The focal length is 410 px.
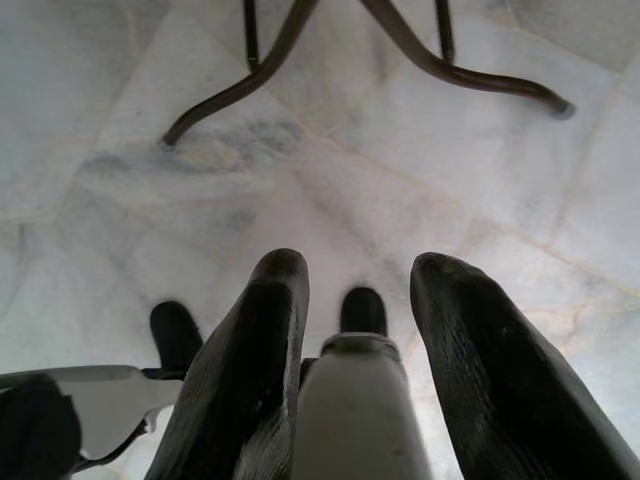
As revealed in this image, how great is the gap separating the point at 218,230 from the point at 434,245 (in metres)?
0.349

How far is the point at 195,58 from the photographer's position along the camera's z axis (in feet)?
2.307

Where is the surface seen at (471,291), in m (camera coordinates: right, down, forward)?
(0.027, 0.010, 0.073)

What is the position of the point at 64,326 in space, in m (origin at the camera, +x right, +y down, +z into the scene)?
(-0.440, 0.157, 0.686)

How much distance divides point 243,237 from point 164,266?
14.4 cm

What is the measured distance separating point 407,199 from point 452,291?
0.576 meters

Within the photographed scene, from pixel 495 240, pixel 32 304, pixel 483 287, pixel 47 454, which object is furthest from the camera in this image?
pixel 32 304

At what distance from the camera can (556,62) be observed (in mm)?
634

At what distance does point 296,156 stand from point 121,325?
406 millimetres

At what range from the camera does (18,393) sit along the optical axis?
0.308 metres

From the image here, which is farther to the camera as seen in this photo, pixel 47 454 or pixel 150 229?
pixel 150 229

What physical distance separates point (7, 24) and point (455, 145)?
0.943 meters

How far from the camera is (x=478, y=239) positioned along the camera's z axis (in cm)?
62.1

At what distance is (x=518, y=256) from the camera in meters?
0.613

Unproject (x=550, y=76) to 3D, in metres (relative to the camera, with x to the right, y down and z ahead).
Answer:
(0.360, -0.249, 0.633)

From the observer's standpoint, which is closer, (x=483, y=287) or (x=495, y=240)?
(x=483, y=287)

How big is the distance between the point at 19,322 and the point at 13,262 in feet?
0.348

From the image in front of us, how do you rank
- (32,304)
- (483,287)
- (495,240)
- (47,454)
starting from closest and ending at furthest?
1. (483,287)
2. (47,454)
3. (495,240)
4. (32,304)

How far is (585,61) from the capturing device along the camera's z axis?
0.630 metres

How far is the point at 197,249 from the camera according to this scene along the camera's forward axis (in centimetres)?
66.9

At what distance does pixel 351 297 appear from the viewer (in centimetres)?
62.9

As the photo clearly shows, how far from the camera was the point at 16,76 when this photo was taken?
80.7 centimetres
